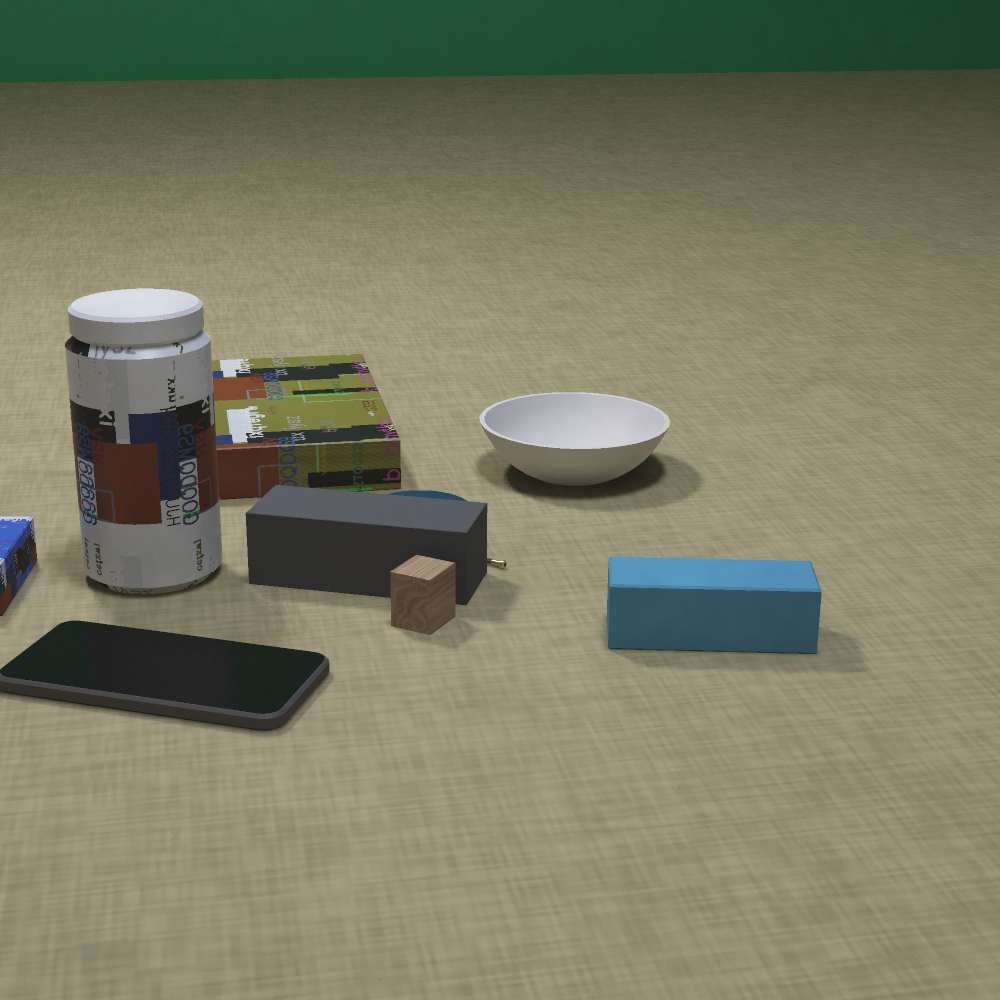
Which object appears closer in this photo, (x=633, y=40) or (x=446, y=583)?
(x=446, y=583)

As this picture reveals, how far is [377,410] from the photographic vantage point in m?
1.064

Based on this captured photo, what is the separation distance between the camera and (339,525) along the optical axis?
85.6 centimetres

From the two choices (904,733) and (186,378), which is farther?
(186,378)

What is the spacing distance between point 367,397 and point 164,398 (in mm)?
275

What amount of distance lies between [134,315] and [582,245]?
0.964 meters

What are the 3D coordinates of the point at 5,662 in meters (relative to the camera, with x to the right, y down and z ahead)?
(-0.234, 0.077, 0.789)

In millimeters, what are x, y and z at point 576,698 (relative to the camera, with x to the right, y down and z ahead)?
(35, 90, 757)

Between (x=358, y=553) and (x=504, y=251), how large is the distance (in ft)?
2.910

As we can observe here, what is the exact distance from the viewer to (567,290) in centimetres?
153.2

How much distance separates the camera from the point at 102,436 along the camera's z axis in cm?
83.3

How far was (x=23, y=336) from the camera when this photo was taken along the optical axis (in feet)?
4.468

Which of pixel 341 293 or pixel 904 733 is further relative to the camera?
pixel 341 293

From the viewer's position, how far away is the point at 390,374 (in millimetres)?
1262

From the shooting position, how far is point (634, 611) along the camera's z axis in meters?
0.798

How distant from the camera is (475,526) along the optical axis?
85.9 centimetres

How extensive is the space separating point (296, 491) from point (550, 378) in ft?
1.304
